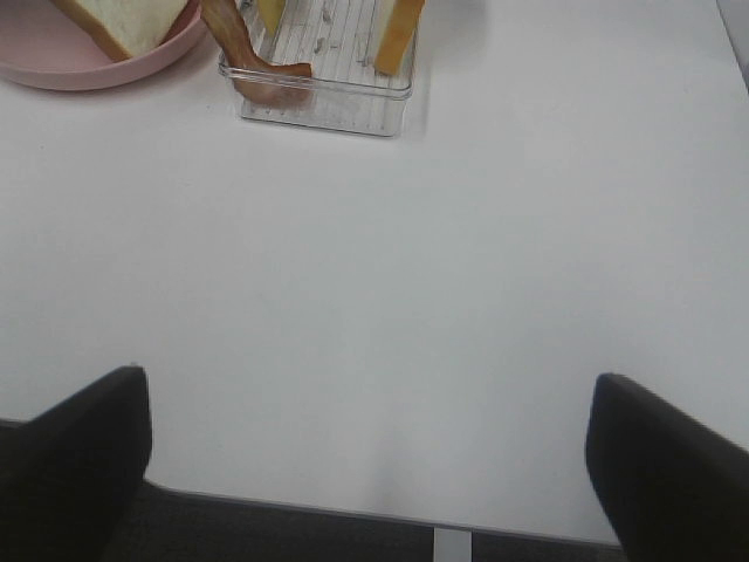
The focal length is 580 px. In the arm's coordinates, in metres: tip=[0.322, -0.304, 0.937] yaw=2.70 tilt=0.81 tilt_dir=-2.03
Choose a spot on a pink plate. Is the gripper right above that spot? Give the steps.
Pink plate: pixel (48, 53)
Where the gripper would land: (356, 488)
Offset right in the picture ≈ -0.232 m
Offset up in the picture ≈ 0.306 m
Picture right, in the arm's axes = (cos(yaw), sin(yaw)) = (cos(2.70), sin(2.70)) = (-0.904, 0.427)
Picture up, in the arm's axes = (-sin(yaw), cos(yaw)) = (-0.427, -0.904)
Move = offset right * picture right + offset up * picture up = -0.232 * (-0.904, 0.427) + 0.306 * (-0.427, -0.904) = (0.079, -0.376) m
Target = tip + move = (0.322, -0.304) + (0.079, -0.376) = (0.401, -0.680) m
Length of the move = sqrt(0.079^2 + (-0.376)^2) = 0.384 m
Lined up (within 0.02 m)? 0.384 >= 0.02, so no
